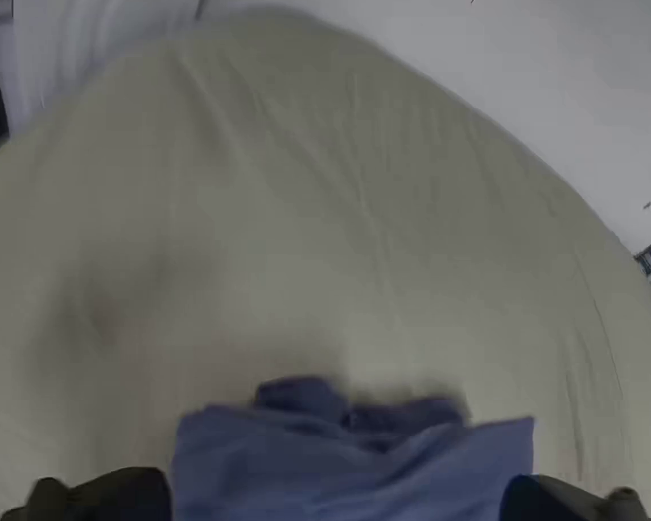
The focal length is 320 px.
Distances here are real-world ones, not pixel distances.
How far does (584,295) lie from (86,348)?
0.658m

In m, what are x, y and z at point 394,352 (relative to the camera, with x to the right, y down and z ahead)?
(0.055, 0.072, 0.245)

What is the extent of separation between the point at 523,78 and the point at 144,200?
37.15 inches

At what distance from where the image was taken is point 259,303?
233 millimetres

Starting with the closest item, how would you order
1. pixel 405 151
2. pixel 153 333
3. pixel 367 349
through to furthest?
pixel 153 333 → pixel 367 349 → pixel 405 151

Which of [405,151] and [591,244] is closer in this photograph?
[405,151]

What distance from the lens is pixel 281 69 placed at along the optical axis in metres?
0.535

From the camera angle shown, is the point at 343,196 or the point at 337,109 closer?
the point at 343,196

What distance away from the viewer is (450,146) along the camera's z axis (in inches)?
22.23

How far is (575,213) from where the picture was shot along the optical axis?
714mm

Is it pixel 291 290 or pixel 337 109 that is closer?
pixel 291 290

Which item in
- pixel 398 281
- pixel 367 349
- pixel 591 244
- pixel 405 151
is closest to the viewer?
pixel 367 349

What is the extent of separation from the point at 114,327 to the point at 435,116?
2.307 ft

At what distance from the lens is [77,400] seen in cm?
15.4

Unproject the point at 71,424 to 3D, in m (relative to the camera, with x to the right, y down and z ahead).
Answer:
(-0.165, 0.093, 0.145)

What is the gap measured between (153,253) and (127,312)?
0.172ft

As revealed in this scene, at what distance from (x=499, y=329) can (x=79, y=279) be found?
384 millimetres

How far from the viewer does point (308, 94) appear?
488mm

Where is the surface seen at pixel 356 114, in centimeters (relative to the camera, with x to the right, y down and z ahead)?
(4.7, -23.7, 49.4)

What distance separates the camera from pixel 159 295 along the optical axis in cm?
21.1

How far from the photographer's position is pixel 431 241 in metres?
0.346

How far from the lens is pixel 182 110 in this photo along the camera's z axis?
14.12 inches

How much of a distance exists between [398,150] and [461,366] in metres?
0.326
